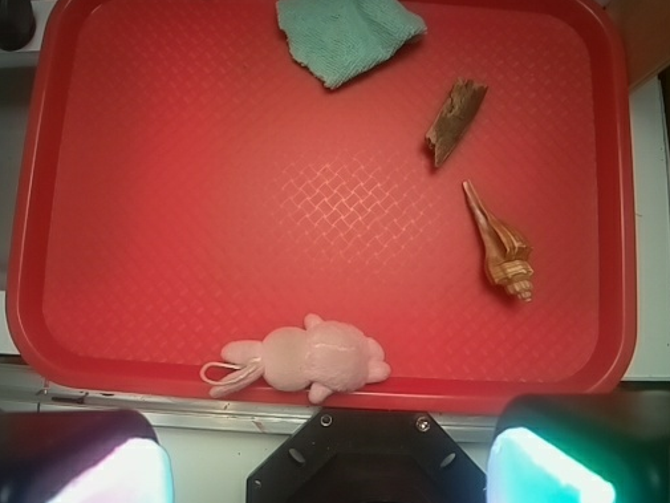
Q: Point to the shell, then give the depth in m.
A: (502, 244), 0.274 m
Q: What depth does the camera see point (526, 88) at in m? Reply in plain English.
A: The depth is 0.310 m.
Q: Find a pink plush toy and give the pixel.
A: (308, 356)
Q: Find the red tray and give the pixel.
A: (178, 187)
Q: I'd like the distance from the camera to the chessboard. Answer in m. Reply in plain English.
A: I can't spot any chessboard.
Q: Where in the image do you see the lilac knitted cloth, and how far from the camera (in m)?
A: This photo doesn't show any lilac knitted cloth.
